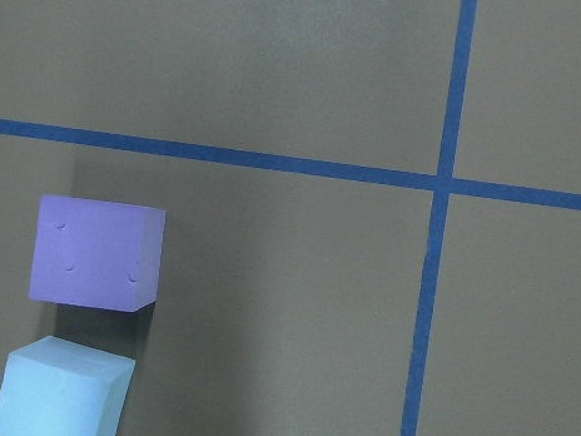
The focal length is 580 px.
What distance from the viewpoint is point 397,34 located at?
1.268 ft

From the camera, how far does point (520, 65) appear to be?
0.388 m

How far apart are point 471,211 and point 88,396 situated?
10.34 inches

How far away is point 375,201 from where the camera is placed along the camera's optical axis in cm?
38.4

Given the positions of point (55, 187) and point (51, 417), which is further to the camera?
point (55, 187)

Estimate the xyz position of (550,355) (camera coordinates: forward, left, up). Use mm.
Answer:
(385, -167, -88)

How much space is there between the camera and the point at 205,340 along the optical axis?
1.246 feet

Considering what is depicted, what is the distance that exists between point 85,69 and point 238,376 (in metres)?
0.230

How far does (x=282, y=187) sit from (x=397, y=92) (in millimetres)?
98

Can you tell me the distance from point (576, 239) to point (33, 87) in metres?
0.373

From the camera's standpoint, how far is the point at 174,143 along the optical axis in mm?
382

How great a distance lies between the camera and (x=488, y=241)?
38.5 centimetres

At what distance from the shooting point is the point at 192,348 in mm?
380

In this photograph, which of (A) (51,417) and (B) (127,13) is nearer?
(A) (51,417)

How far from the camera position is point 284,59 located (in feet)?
1.262

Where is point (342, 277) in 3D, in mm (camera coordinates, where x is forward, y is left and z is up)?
(383, -34, -39)

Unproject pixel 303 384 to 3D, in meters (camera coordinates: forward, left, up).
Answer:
(0.381, -0.008, -0.109)

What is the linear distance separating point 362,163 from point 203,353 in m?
0.164

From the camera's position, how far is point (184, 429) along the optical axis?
14.90 inches

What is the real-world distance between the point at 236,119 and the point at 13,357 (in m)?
0.200
